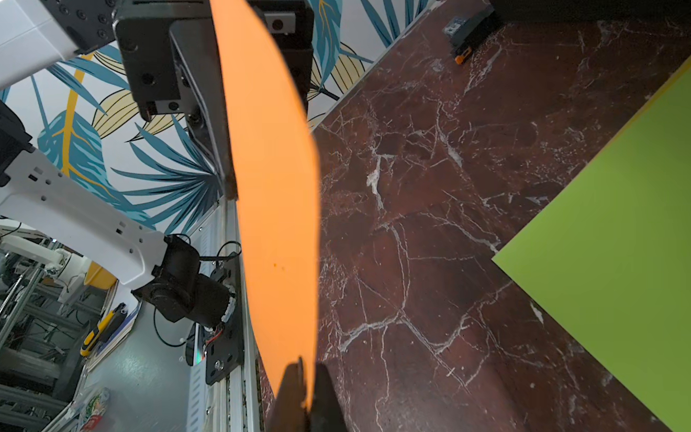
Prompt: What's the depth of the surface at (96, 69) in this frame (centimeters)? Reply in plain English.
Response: In this image, the depth of the surface at (96, 69) is roughly 56.6 cm.

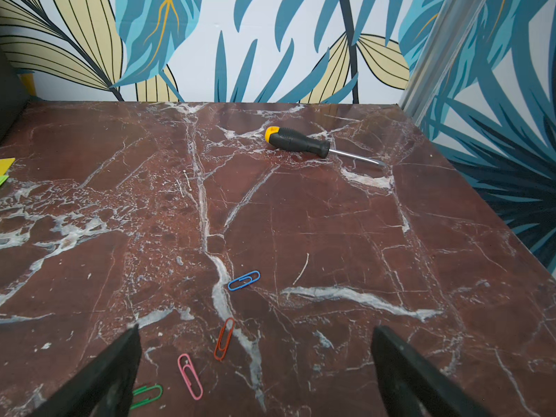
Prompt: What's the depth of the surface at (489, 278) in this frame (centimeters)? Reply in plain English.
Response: In this image, the depth of the surface at (489, 278) is roughly 23.4 cm.

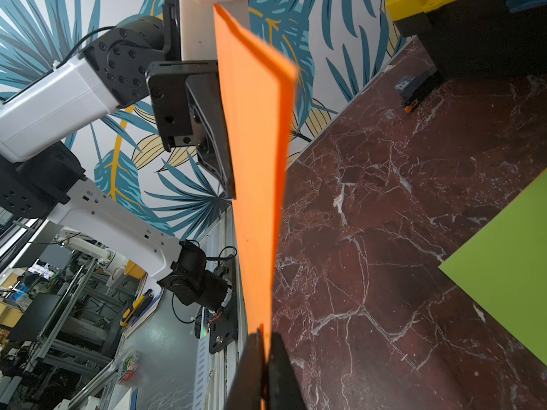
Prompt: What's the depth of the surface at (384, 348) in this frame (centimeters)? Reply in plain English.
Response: In this image, the depth of the surface at (384, 348) is roughly 29.0 cm.

